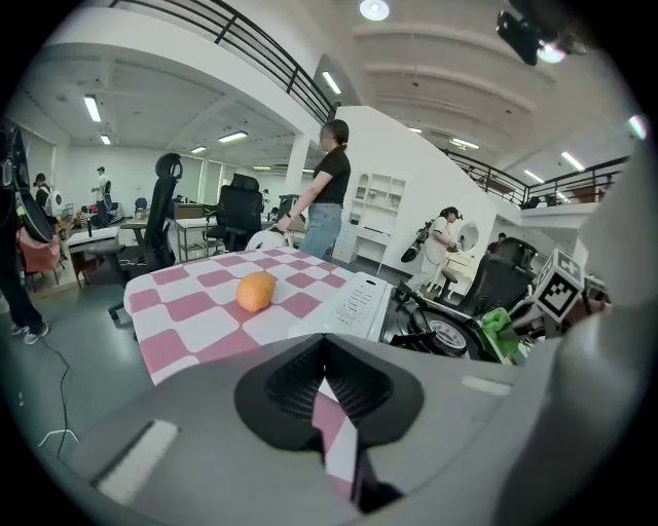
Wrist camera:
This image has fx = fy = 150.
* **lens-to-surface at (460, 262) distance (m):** 2.33
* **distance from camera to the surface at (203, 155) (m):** 4.42
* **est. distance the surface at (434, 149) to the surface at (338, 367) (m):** 3.88
